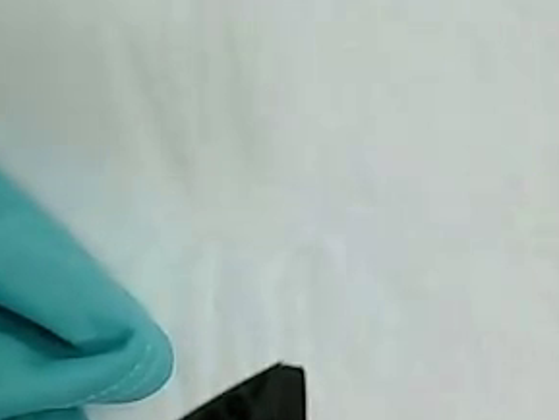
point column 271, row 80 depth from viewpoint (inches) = 9.2
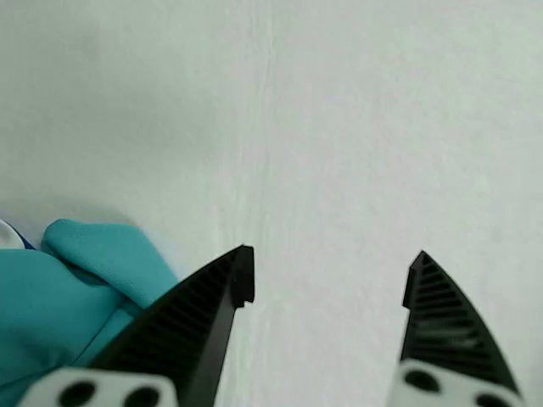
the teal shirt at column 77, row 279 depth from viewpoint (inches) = 8.0
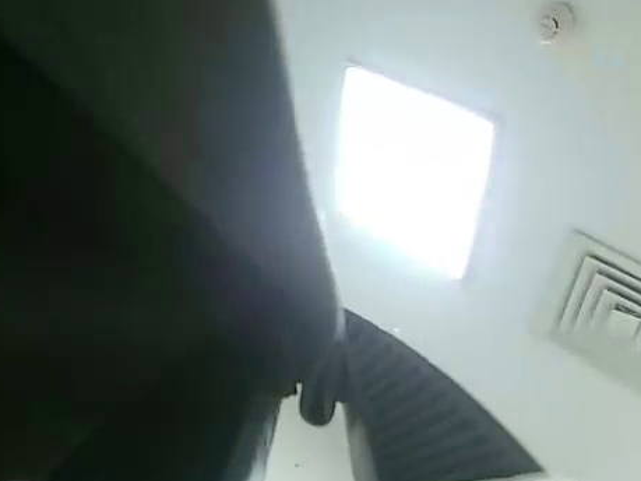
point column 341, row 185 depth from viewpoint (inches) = 84.5
